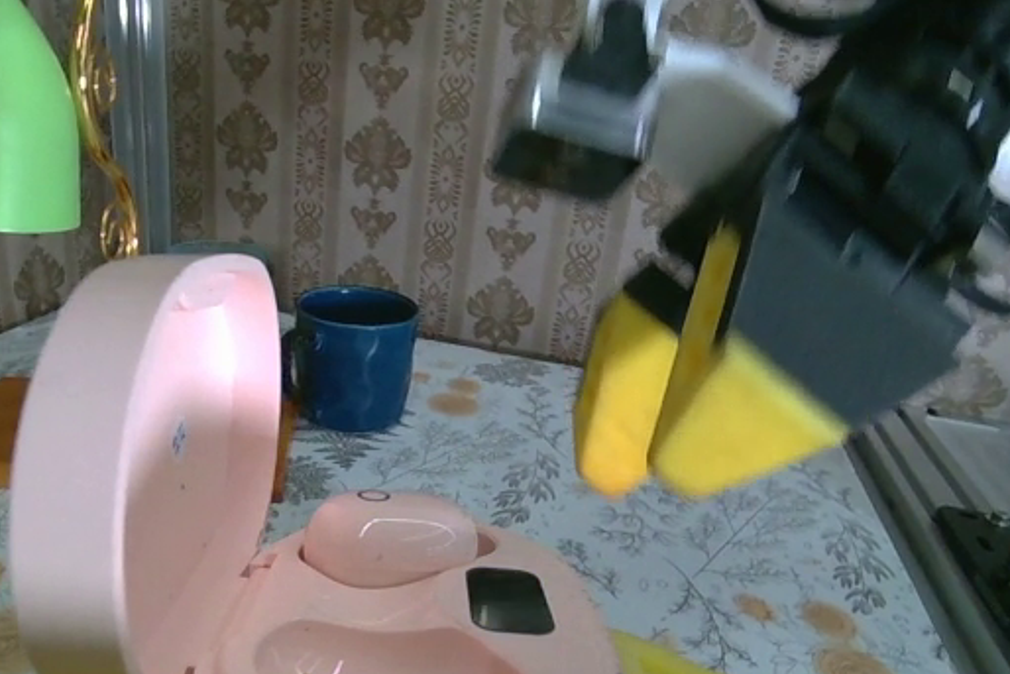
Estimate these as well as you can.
<question>Estimate the physical length of the seated earbud from the picture. (Unit: centimeters) Digits only.</question>
<answer>2.0</answer>
<question>Who's farther from the camera here, the lid at [122, 527] or the seated earbud?</question>
<answer>seated earbud</answer>
<question>Along the viewing direction, how far away is the dark blue mug? (Unit: centimeters) Digits only.</question>
<answer>51.5</answer>
